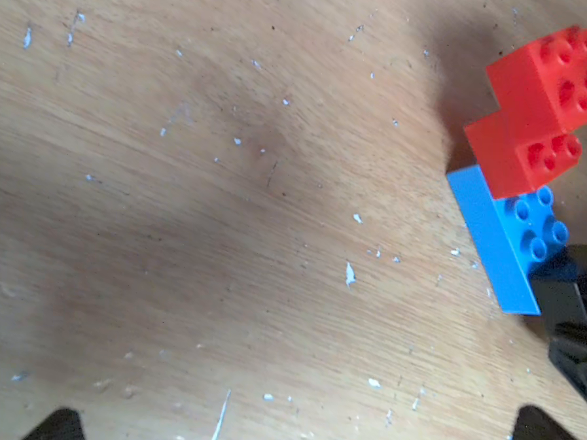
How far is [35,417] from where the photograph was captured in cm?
12.7

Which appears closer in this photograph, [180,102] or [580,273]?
[180,102]

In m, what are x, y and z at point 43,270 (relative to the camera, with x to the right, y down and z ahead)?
(-0.074, 0.014, 0.131)

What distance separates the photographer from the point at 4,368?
0.125m

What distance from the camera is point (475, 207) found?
0.192 m

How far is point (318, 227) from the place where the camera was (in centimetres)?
17.1

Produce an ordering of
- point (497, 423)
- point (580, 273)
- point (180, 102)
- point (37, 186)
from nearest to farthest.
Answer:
point (37, 186), point (180, 102), point (580, 273), point (497, 423)

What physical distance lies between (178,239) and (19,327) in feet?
0.165

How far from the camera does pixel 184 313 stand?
14.7 cm

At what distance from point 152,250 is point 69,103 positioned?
0.170ft

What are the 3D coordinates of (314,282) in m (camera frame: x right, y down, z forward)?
(0.008, 0.021, 0.168)

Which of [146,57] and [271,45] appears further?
[271,45]

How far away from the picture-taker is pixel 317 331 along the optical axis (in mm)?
166

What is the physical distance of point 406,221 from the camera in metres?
0.189

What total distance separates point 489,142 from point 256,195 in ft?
0.298

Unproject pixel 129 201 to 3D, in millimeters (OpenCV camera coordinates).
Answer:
(-54, -6, 143)

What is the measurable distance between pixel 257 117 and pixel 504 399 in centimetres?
15.5

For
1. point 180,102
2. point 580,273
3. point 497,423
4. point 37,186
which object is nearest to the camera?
point 37,186

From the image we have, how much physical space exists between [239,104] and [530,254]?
132 millimetres

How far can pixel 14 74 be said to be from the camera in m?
0.132

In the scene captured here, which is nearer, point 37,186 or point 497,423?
point 37,186

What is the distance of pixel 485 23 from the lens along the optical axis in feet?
0.737

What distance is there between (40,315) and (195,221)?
0.171ft
